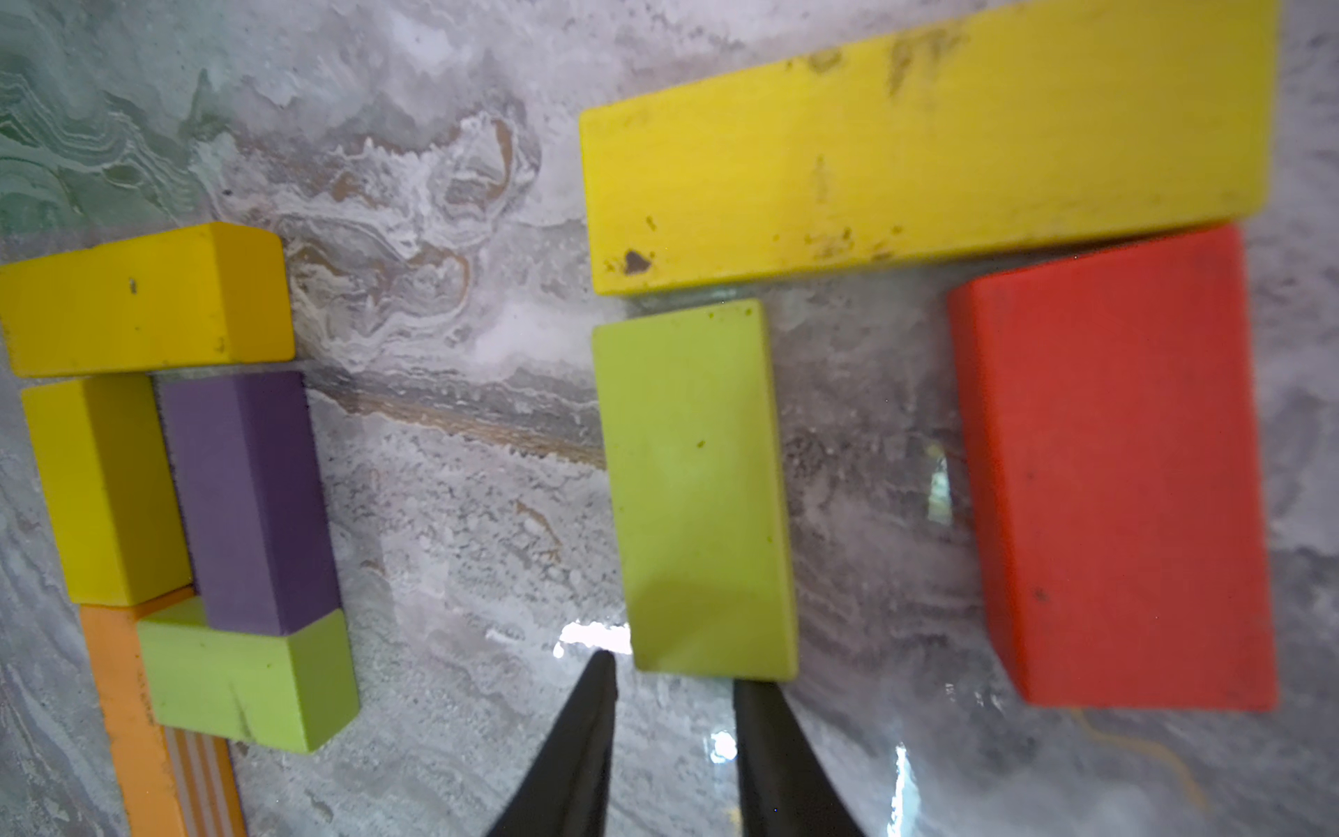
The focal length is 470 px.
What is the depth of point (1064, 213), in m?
0.061
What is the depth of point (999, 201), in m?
0.063
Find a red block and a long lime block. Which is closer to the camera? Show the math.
Red block: at (1115, 469), depth ≈ 6.3 cm
Long lime block: at (247, 682), depth ≈ 12.1 cm
Compare the depths: 6.3 < 12.1
Closer to the camera: red block
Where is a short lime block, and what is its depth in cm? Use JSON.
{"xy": [700, 485], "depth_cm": 7.9}
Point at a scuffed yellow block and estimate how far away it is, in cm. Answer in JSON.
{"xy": [928, 151], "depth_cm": 6.5}
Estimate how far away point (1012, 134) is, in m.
0.062
